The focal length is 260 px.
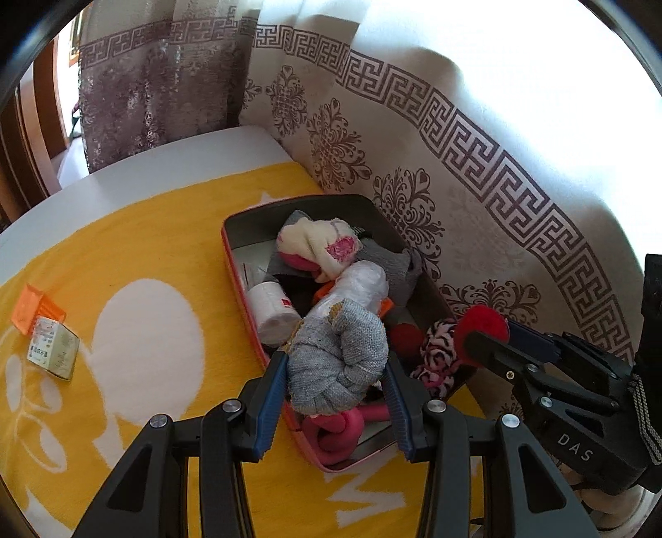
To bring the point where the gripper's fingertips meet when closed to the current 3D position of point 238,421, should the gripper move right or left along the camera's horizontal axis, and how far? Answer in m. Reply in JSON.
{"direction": "left", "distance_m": 0.032}

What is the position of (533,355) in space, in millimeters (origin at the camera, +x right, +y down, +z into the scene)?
(138, 45, 133)

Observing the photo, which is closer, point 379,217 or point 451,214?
point 451,214

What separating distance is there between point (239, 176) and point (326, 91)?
180 mm

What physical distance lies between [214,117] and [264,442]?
0.551 m

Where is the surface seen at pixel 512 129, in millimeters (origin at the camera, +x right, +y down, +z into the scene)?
(124, -113, 118)

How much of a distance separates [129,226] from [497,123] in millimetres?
408

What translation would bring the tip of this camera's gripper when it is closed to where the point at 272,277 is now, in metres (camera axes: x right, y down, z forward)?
(-0.051, -0.046, 0.076)

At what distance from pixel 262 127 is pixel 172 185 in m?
0.239

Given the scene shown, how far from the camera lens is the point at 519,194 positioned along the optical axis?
13.8 centimetres

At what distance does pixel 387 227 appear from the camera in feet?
0.921

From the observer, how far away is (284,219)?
0.273m

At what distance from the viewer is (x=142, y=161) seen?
315mm

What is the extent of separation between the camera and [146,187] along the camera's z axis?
28.7 centimetres

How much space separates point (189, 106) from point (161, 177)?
0.160 metres

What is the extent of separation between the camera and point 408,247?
0.263 meters

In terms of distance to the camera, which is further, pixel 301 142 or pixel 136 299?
pixel 301 142

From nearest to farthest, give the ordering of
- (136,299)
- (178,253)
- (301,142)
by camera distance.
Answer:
(136,299)
(178,253)
(301,142)

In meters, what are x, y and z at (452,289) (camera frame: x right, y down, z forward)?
(0.119, -0.001, 0.238)

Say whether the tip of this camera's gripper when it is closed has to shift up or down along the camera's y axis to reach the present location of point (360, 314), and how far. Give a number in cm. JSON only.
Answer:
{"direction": "up", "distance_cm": 2.5}

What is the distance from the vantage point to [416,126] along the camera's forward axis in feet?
0.663

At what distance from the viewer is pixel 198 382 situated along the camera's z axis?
195 mm

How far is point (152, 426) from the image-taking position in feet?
0.193

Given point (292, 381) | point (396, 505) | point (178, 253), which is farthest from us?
point (178, 253)

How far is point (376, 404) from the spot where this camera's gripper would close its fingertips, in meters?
0.099

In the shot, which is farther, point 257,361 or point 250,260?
point 250,260
